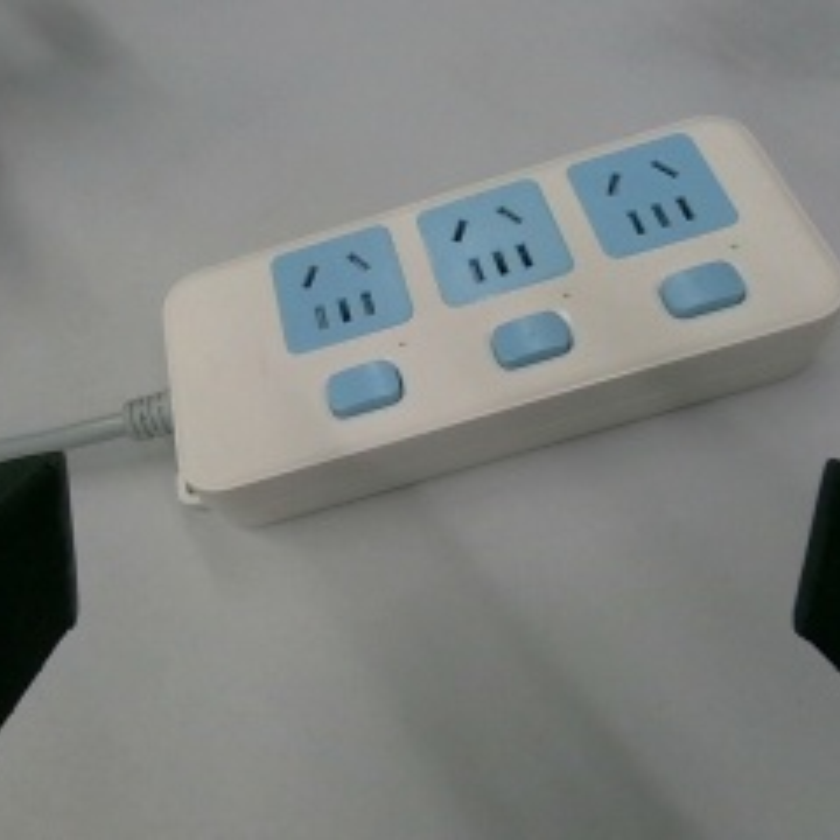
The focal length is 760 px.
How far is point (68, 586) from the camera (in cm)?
9.1
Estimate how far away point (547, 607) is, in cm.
18.3
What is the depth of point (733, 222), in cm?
18.7
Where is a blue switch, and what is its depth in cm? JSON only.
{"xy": [365, 390], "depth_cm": 18.5}
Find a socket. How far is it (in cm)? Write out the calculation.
Pixel: (659, 316)
Endpoints: (176, 409), (812, 227)
Apparent span = √((812 − 176)² + (409 − 227)²) = 662 px
Real span ≈ 16.3 cm
Distance = focal length × real span ÷ apparent span = 760 × 16.3 ÷ 662 = 18.7 cm
